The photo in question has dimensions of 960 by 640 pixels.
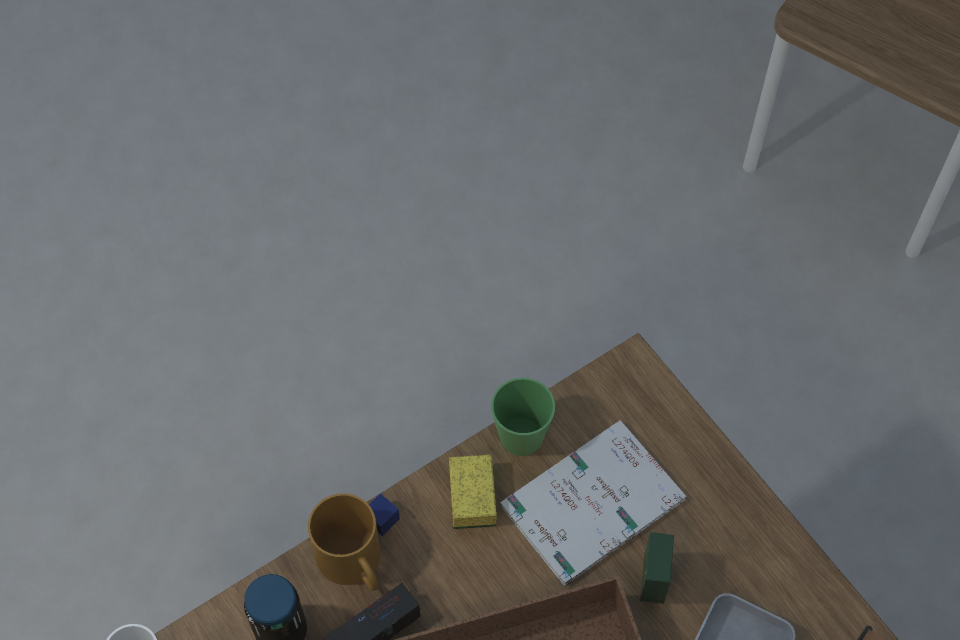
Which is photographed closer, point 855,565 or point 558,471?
point 558,471

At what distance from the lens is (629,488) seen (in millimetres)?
2075

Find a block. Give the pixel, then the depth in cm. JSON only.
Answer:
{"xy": [384, 513], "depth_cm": 203.5}

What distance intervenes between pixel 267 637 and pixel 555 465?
1.502 feet

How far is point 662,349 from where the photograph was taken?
118.44 inches

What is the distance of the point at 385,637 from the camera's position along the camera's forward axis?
1967 millimetres

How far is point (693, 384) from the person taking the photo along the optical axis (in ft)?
9.743

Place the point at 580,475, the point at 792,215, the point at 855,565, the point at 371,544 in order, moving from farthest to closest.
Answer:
the point at 792,215 > the point at 855,565 > the point at 580,475 > the point at 371,544

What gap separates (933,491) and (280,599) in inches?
57.86

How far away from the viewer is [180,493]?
112.49 inches

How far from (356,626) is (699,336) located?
1.282 metres

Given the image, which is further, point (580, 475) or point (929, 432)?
point (929, 432)

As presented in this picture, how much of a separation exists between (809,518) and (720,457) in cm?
79.1

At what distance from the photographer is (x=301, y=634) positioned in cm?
195.7

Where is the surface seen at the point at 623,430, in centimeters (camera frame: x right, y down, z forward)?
(20.0, 15.4, 211.8)

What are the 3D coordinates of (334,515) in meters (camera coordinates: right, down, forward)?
(-0.193, 0.260, 2.023)

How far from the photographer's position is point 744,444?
290.6 cm

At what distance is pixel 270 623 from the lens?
6.135 feet

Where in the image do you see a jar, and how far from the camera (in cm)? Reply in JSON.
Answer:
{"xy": [274, 609], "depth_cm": 187.4}
